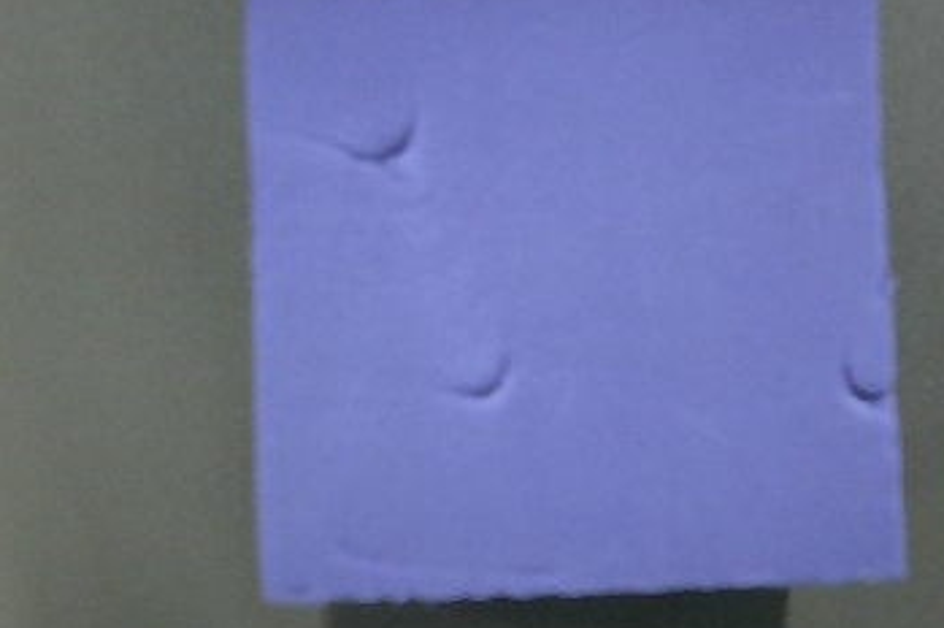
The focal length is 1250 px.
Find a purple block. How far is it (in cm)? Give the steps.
Pixel: (577, 280)
Opposite edges: (254, 291), (887, 268)
Apparent size = sqrt((887 - 254)**2 + (291 - 268)**2) = 633 px
Real size ~ 6.0 cm
Depth = focal length * real size / apparent size = 1250 * 6.0 / 633 = 11.8 cm
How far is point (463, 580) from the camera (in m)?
0.117
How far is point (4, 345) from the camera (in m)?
0.179
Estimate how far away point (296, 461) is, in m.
0.118
